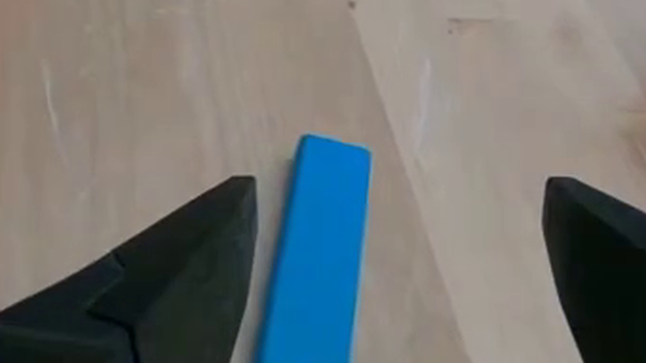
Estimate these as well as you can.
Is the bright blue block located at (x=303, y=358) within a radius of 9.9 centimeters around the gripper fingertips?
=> yes
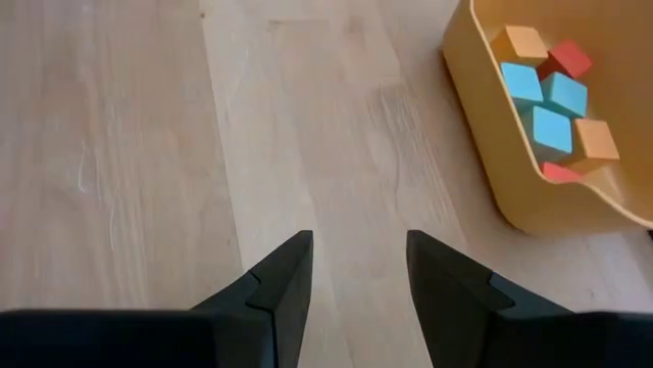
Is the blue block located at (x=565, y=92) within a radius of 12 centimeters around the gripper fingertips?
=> no
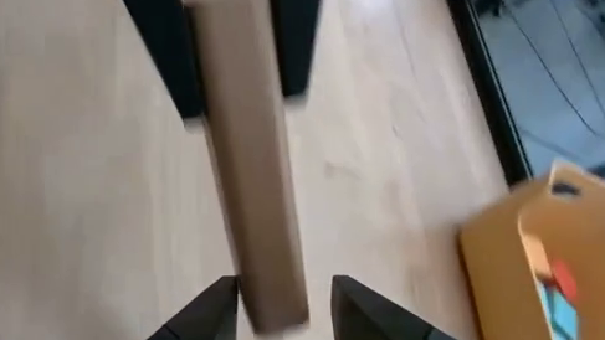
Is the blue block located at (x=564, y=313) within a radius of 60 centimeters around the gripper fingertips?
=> yes
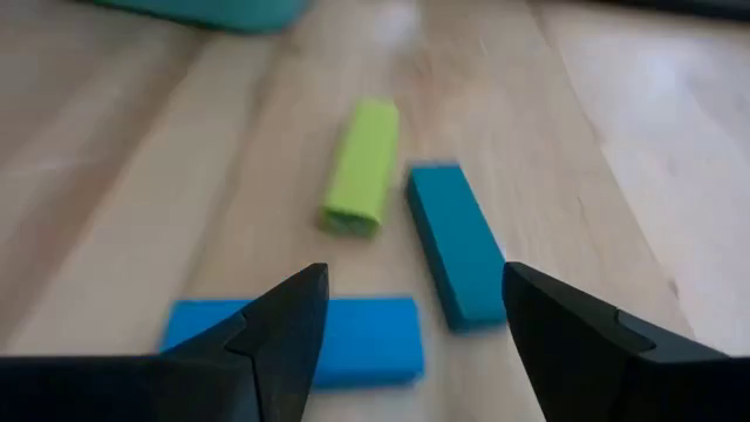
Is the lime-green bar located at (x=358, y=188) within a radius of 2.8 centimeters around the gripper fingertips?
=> no
